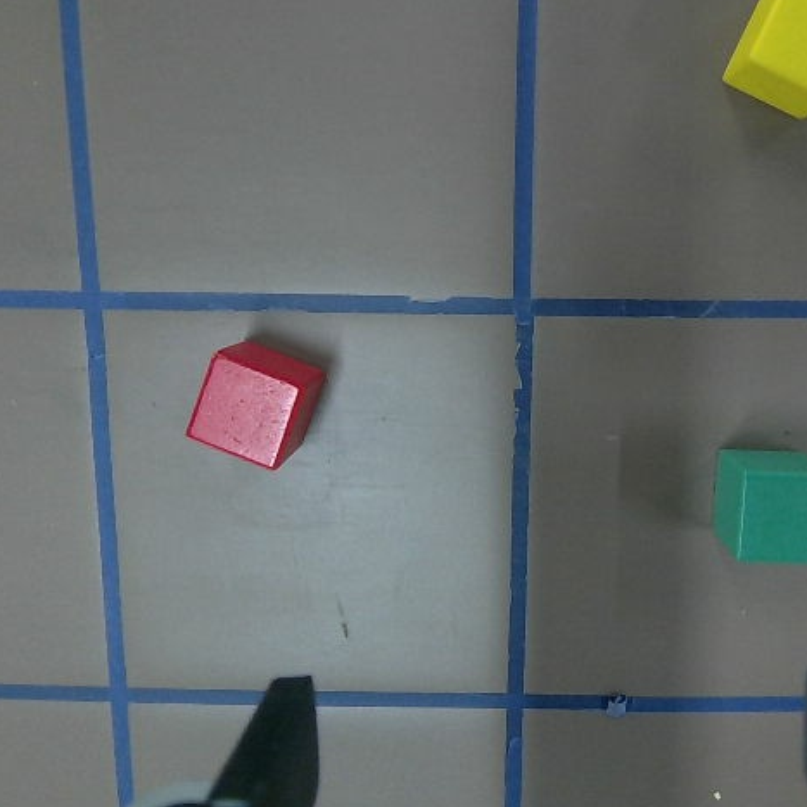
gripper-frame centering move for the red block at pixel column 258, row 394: 13.2 centimetres to the left and 3.5 centimetres up
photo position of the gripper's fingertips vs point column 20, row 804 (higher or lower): higher
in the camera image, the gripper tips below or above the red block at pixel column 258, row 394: below
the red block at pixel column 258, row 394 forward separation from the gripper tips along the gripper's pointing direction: 25.4 centimetres
